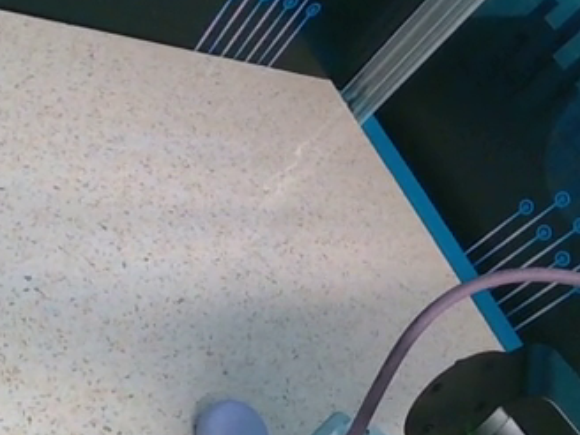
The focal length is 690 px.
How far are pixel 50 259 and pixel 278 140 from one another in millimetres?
325

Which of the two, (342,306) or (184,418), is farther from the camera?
(342,306)

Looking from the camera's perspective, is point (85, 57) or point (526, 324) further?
point (526, 324)

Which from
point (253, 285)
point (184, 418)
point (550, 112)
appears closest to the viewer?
point (184, 418)

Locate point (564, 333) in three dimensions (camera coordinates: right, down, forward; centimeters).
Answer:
(31.2, 13.2, 76.3)

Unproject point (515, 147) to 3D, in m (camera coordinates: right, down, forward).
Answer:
(0.264, -0.081, 0.802)

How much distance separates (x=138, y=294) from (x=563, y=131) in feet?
1.720

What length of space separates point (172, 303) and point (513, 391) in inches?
11.15

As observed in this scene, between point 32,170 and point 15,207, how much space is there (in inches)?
1.56

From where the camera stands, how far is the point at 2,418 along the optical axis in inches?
14.17

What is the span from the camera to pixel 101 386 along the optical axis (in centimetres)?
40.8

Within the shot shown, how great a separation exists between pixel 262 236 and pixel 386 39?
392mm

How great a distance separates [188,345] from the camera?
47.0cm

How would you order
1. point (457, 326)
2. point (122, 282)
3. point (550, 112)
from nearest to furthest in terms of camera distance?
point (122, 282) < point (457, 326) < point (550, 112)

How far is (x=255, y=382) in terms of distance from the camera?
0.486m

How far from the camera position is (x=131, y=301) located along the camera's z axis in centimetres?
46.4

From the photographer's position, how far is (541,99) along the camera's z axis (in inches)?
30.74

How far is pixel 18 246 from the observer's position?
0.435 metres

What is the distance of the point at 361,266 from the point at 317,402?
0.186 m

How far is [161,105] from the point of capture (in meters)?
0.629

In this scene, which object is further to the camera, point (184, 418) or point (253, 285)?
point (253, 285)

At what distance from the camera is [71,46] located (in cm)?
60.0

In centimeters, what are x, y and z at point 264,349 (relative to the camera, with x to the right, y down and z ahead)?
(-1.9, 9.9, 51.2)
